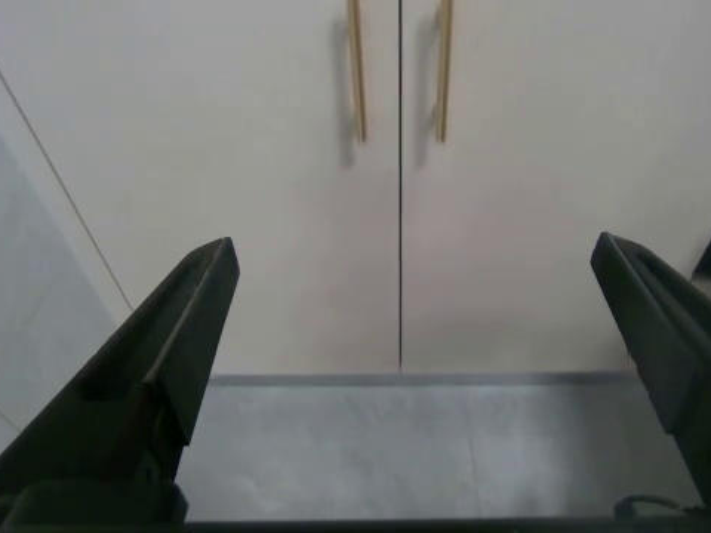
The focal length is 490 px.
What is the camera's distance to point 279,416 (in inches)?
34.25

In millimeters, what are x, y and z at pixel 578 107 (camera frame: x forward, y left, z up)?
(477, -226, 162)

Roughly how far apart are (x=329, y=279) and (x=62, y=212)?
13.14 inches

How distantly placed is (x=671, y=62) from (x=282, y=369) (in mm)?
667

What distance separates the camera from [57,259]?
2.000 ft

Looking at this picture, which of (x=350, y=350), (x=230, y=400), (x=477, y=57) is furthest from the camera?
(x=230, y=400)

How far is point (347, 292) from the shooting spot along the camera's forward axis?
0.674 m

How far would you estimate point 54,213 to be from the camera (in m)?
0.595

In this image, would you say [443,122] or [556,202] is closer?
[443,122]

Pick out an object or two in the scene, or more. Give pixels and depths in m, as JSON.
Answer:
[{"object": "cupboard", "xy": [547, 222], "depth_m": 0.578}]

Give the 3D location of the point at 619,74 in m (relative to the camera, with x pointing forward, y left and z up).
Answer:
(0.452, -0.256, 0.186)

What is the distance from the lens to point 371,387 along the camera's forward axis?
0.900 m

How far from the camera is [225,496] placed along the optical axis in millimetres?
775

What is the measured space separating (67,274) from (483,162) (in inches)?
21.09

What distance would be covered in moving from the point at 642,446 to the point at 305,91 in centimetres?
78.4

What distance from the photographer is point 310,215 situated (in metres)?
0.583

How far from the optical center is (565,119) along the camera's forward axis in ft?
1.594

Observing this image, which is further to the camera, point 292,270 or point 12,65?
point 292,270
